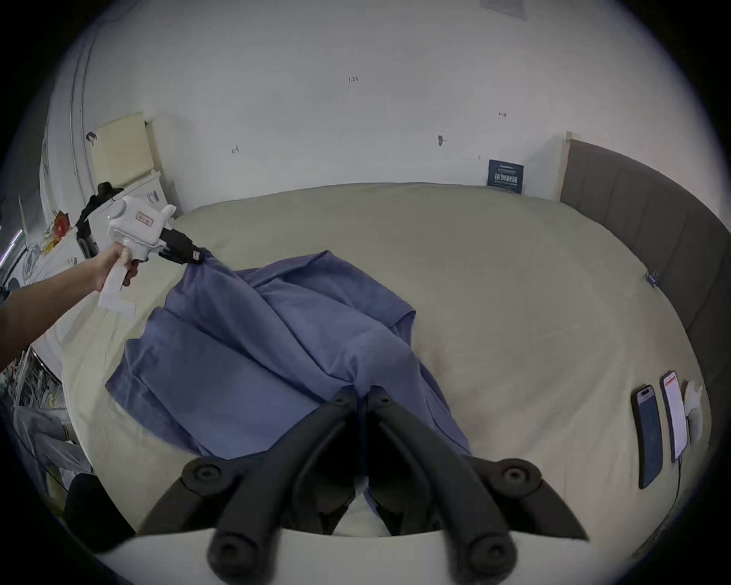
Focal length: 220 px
[INFO] the surface at (397, 183) to the surface at (327, 149) dist (m): 0.346
[INFO] distance from camera to the surface at (397, 183) (m): 0.800
[INFO] depth at the surface at (245, 127) (m): 0.734
